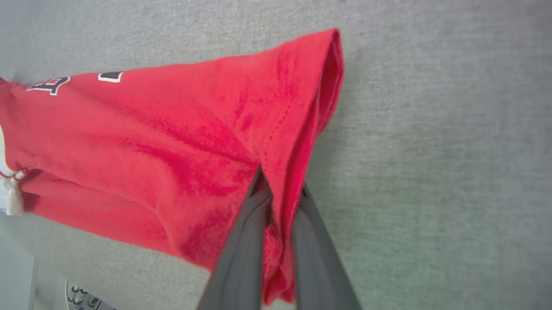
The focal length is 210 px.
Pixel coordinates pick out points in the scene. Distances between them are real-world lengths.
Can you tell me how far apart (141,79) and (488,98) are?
0.189 metres

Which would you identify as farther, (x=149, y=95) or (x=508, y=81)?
(x=149, y=95)

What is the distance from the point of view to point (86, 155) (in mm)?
154

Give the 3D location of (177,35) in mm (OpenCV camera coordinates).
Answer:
(-67, -80, 143)

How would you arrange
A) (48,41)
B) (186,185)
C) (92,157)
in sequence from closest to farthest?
(186,185) < (92,157) < (48,41)

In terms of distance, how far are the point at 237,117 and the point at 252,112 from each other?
0.40 inches

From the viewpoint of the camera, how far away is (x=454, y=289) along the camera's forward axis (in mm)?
86

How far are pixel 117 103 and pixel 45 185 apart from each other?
0.124m

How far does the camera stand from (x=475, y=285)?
8.3cm

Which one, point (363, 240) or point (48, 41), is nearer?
point (363, 240)

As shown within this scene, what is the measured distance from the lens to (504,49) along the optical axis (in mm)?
83

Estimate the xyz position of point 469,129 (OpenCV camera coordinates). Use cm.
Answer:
(8.3, -1.0, 8.6)

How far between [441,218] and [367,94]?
0.210 feet

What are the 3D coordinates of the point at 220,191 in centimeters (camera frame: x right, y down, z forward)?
(-3.0, 2.2, 11.8)

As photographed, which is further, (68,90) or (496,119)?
(68,90)

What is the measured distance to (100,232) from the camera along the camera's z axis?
0.163 metres

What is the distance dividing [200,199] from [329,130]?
0.265ft

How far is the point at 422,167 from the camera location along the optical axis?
0.091 meters

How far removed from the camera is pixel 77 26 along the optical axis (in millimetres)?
195

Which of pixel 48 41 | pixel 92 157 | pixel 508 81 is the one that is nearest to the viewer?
pixel 508 81

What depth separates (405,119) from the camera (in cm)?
9.4

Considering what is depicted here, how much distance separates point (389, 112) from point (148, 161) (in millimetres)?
139

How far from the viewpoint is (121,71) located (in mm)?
160
